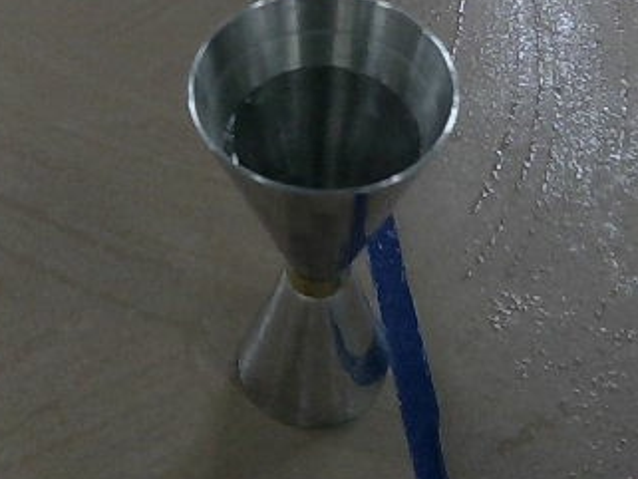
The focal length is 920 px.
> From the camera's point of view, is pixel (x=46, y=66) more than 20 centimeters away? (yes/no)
yes
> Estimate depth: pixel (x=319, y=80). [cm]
18.4
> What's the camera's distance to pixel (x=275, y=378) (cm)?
24.8
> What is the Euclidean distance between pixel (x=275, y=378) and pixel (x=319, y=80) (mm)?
94
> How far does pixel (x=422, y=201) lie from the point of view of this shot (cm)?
29.0
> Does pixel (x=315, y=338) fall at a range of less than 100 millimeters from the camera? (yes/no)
no
